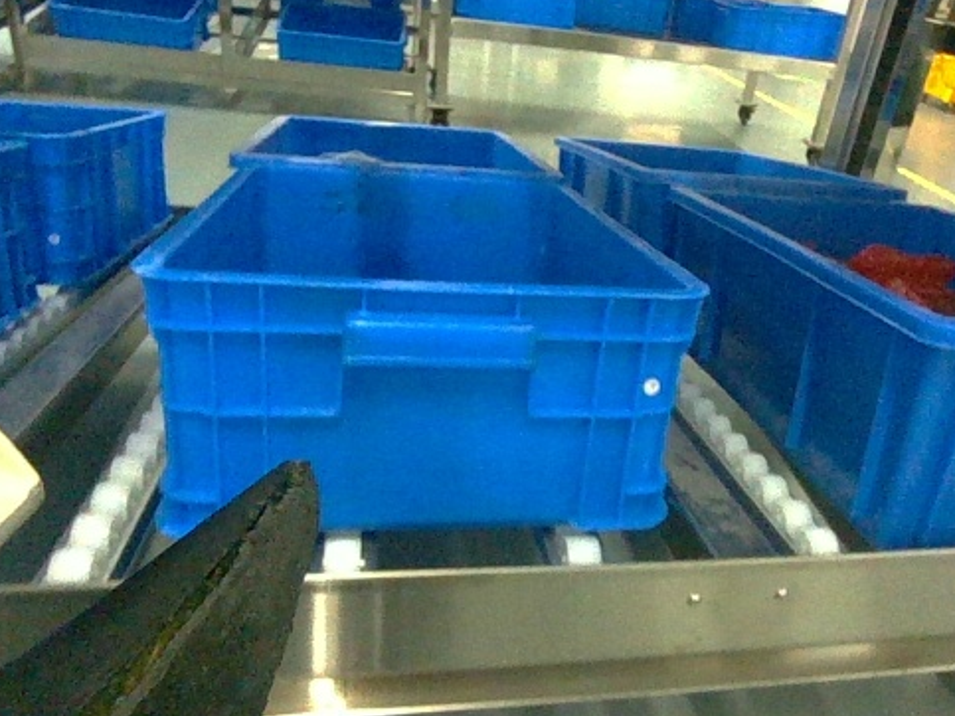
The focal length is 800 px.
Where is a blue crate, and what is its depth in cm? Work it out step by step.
Location: (455, 339)
Opposite edges: (160, 350), (686, 343)
Span in pixels = √((686 − 160)² + (350 − 343)²) = 526 px
True span ≈ 29.3 cm
Distance = focal length × true span ÷ span in pixels = 800 × 29.3 ÷ 526 = 44.6 cm
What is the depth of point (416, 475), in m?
0.476
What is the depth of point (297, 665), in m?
0.443
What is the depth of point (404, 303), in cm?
42.7
